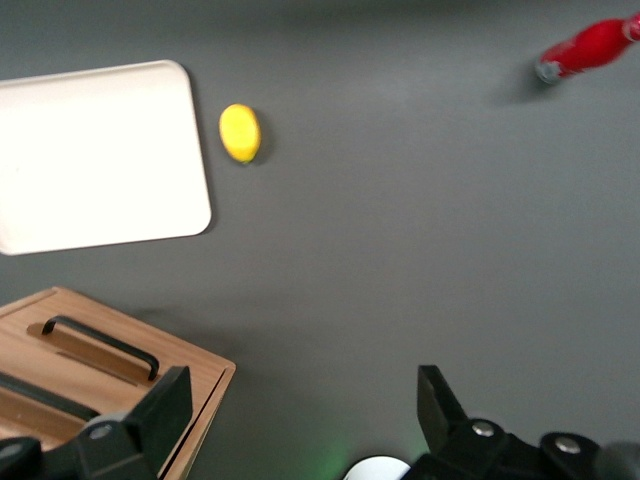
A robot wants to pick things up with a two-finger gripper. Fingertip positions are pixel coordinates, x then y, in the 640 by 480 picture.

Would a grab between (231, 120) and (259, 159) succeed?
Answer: No

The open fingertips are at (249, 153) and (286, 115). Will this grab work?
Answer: No

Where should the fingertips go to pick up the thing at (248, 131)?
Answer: [[220, 140], [267, 128]]

